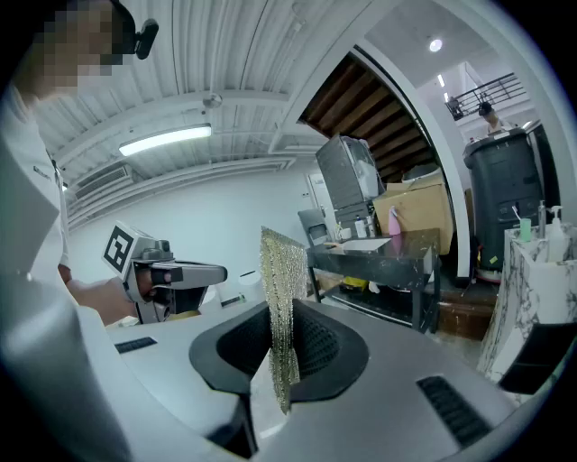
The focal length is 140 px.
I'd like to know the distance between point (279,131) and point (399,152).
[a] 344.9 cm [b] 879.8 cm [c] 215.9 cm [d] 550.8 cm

[c]

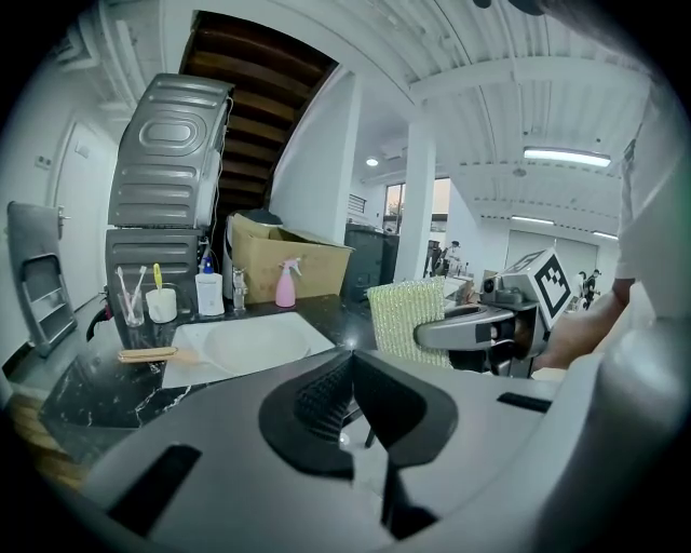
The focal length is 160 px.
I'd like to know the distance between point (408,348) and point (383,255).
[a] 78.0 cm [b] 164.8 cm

[b]

